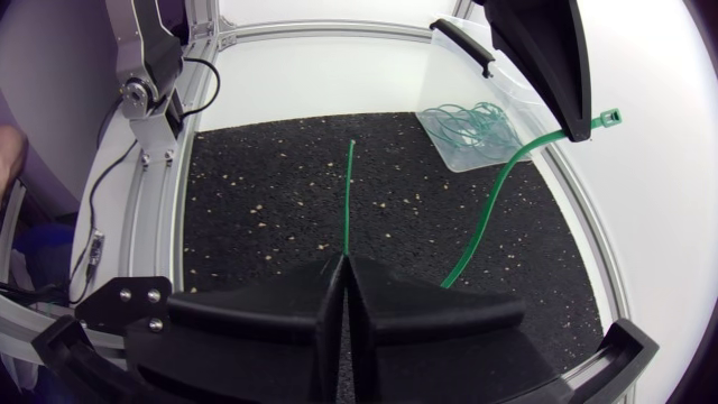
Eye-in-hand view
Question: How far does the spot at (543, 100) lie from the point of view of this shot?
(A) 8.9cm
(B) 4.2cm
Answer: A

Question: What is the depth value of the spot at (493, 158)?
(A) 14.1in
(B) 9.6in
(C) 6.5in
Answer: A

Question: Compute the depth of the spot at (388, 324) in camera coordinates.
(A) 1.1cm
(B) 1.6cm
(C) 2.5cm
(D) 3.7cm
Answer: D

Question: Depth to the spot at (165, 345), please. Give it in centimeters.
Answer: 2.9cm

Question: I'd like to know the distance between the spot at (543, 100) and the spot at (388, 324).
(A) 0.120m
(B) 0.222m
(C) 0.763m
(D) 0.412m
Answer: A

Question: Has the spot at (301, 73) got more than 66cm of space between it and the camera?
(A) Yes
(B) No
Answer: B

